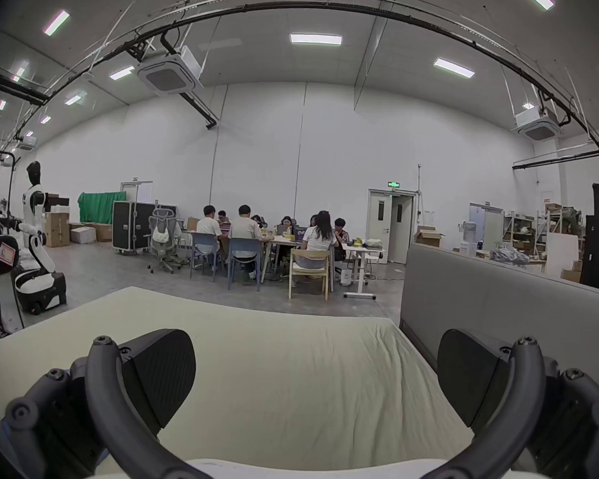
Where along the depth axis is pixel (204,158), counting from the camera?
Approximately 6.07 m.

Say whether pixel (438,179) is located less than 2.6 m from the camera that shot this. Yes or no?
No.

Estimate depth: pixel (374,231).
Approximately 6.11 m.

Relative to the camera, is pixel (505,277) farther off than pixel (216,87)? Yes or no?
No.

Is pixel (318,412) in excess of 0.97 m from the lens? Yes or no?
No.

the depth at pixel (351,41)?
Approximately 3.66 m.

